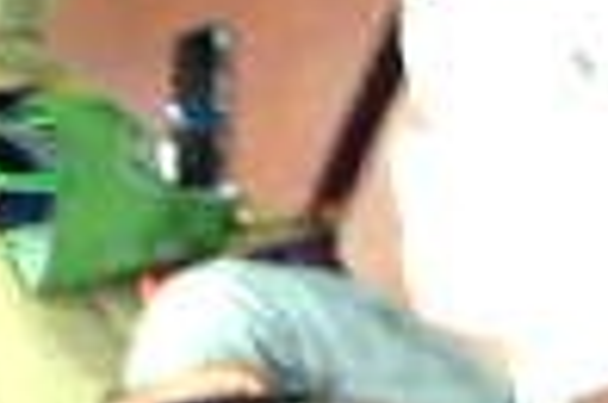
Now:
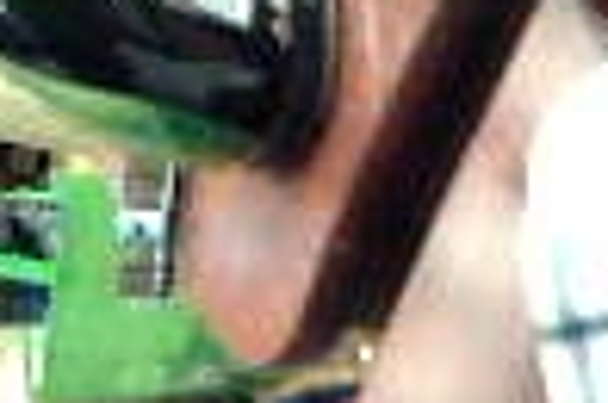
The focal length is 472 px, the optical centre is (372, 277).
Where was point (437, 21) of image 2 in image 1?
[359, 72]
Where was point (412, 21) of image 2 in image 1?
[348, 69]
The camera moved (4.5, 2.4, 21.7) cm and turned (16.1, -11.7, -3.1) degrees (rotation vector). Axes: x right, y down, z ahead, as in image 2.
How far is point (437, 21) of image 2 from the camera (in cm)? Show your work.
Same point in image 1: (359, 72)
Lens distortion: too large to triangulate
Depth by eye ≈ 12.9 cm
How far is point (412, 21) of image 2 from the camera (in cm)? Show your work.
Same point in image 1: (348, 69)
Lens distortion: too large to triangulate
Depth by eye ≈ 13.3 cm
